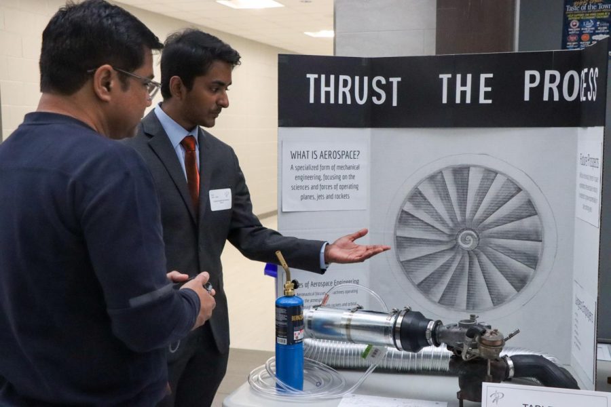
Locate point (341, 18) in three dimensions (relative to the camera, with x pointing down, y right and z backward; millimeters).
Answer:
(-782, 153, -2404)

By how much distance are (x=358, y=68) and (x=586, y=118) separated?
624 millimetres

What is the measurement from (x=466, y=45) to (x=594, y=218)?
1.06 m

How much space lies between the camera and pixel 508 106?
1595mm

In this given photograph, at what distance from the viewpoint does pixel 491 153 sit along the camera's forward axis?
1634 mm

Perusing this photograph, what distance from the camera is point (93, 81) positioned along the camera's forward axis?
0.95 meters

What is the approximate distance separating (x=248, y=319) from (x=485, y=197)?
9.06 feet

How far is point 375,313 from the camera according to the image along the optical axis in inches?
52.8

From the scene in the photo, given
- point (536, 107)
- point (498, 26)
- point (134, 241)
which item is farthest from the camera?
point (498, 26)

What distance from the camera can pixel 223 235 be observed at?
1.68m

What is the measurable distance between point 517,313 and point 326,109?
0.80 m

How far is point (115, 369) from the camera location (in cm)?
94

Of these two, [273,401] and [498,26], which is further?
[498,26]

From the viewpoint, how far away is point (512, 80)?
158cm

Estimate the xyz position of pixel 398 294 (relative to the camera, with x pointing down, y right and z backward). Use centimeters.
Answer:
(27, 28, -171)

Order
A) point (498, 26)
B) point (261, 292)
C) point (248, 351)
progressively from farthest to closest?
point (261, 292) > point (248, 351) > point (498, 26)

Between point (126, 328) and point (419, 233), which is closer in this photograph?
point (126, 328)

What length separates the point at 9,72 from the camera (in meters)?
4.33

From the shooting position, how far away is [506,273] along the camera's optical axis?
1.62 meters

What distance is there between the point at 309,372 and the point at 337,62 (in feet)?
2.80

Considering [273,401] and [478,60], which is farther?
[478,60]

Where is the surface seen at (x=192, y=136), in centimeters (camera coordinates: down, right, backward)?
(-19, -32, -162)

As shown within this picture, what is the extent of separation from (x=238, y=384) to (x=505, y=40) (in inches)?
82.7
